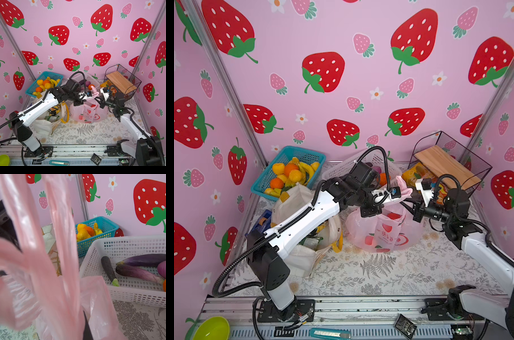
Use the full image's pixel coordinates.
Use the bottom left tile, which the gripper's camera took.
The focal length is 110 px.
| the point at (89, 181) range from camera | 694 mm |
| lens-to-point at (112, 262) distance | 504 mm |
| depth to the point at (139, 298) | 303 mm |
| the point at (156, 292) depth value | 250 mm |
